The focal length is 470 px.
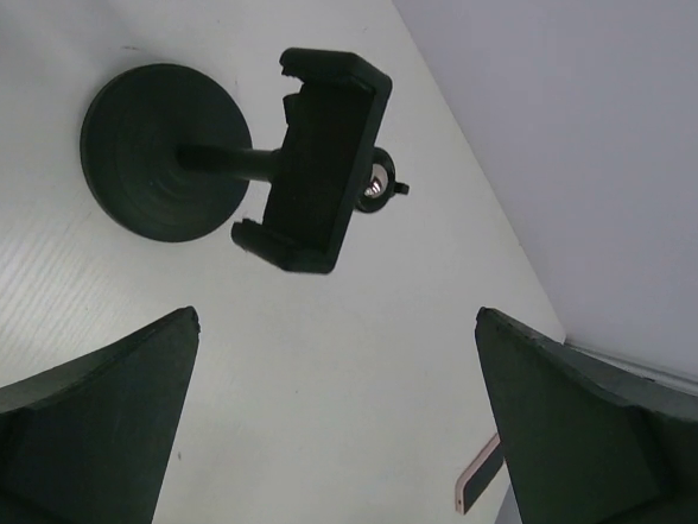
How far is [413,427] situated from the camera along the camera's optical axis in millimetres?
606

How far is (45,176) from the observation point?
25.3 centimetres

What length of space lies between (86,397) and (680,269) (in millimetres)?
671

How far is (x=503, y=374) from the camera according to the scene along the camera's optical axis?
12.4cm

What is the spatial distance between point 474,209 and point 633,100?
9.31 inches

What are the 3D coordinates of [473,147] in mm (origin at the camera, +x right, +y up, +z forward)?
(146, 134, 551)

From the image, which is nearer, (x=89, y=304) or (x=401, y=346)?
(x=89, y=304)

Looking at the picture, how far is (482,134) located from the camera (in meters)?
0.521

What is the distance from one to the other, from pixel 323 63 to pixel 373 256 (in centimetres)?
33.2

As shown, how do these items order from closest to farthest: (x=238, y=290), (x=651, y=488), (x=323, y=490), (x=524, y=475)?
(x=651, y=488), (x=524, y=475), (x=238, y=290), (x=323, y=490)

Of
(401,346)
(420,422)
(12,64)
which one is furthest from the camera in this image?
(420,422)

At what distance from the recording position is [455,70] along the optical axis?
0.451 metres

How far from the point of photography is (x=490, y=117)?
0.488 meters

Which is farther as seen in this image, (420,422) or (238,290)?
(420,422)

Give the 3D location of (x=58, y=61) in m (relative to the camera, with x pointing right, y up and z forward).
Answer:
(-0.157, 0.108, 0.247)

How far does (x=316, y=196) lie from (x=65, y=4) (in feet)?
0.650

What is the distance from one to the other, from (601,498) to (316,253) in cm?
10.4

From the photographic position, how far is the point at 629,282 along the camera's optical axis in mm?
662

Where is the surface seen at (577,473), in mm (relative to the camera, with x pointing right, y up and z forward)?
(42, -39, 86)

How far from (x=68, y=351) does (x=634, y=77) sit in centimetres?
45.4

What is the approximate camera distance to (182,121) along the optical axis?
292 millimetres

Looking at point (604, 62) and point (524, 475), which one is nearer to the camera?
point (524, 475)

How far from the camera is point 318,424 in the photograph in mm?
467
